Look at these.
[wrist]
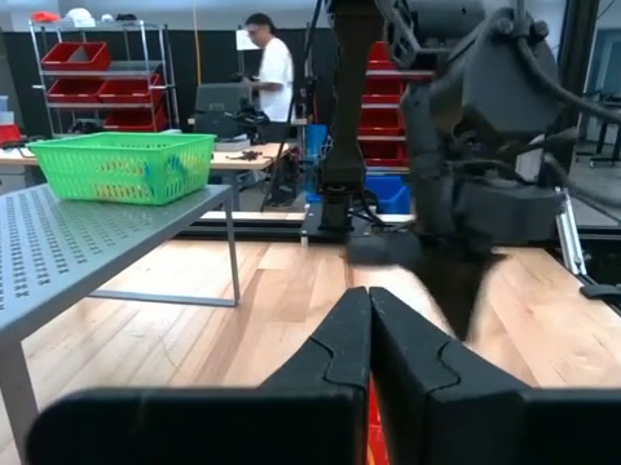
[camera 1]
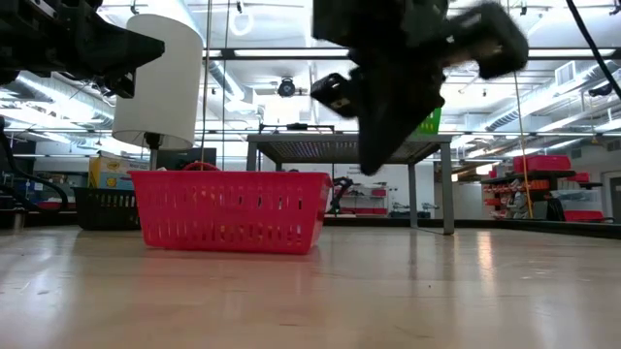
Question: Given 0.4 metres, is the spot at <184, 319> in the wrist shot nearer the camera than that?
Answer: No

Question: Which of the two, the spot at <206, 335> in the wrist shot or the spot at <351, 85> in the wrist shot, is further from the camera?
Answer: The spot at <351, 85> in the wrist shot

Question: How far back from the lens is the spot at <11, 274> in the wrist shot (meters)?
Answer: 0.266 metres

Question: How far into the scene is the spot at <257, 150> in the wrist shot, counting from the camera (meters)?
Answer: 2.329 metres

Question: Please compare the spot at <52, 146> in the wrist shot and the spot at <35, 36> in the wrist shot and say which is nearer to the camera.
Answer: The spot at <52, 146> in the wrist shot

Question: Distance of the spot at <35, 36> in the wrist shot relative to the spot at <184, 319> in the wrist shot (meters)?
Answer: 4.706 metres

